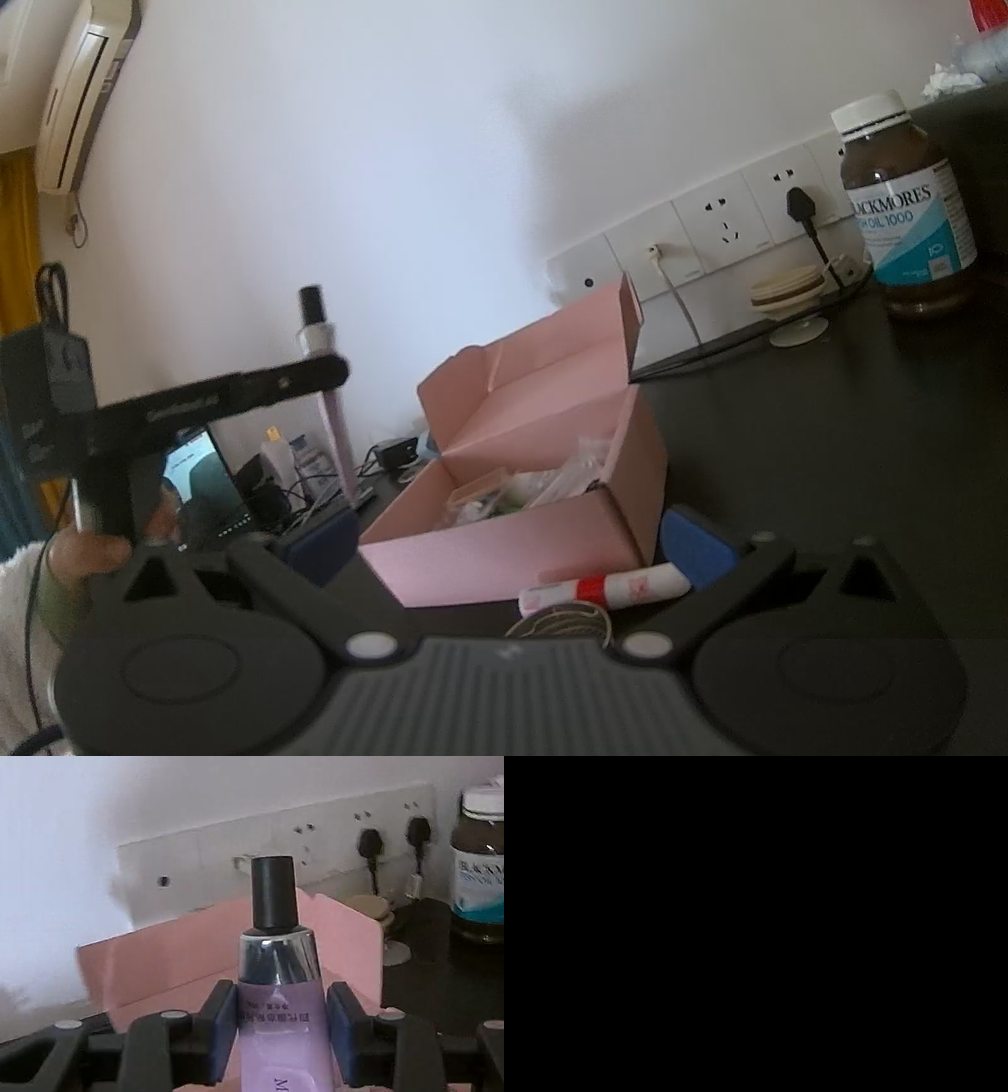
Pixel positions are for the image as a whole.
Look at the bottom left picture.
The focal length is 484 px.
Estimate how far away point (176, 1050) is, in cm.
9.5
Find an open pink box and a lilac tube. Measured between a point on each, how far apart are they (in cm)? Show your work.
Open pink box: at (165, 968), depth ≈ 36.4 cm
Lilac tube: at (289, 1078), depth ≈ 13.1 cm
Gap in the image plane ≈ 9.3 cm
Depth gap = 36.4 − 13.1 = 23.3 cm
Total distance = √(gap in the image plane² + depth gap²) = √(9.3² + 23.3²) = 25.1 cm
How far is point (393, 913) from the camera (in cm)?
61.0
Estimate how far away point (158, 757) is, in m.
0.458
